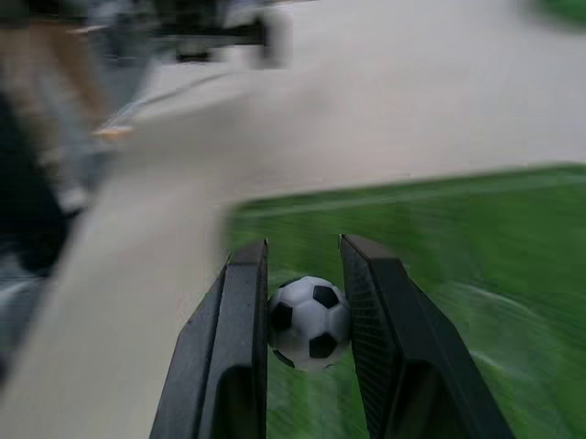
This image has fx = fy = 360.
what is distance between the soccer ball at (309,322) and pixel (133,133)
(Unit: centimetres) 30.6 cm
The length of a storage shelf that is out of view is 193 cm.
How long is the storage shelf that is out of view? The storage shelf is 193 cm long.
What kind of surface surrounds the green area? It is surrounded by a pale, smooth surface that looks like a tabletop.
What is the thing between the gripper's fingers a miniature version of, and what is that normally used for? Playing soccer
Measure how far pixel (31,335) and pixel (381,360) are from each other. (Unit: centimetres) 20.4 cm
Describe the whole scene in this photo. A dark two-fingered gripper holds a small black and white soccer ball above a green surface. The green area lies on a pale tabletop. The background is blurry, with dark equipment near the top and indistinct objects along the left side.
the depth at the soccer ball at (309,322) in centimetres? 8.1 cm
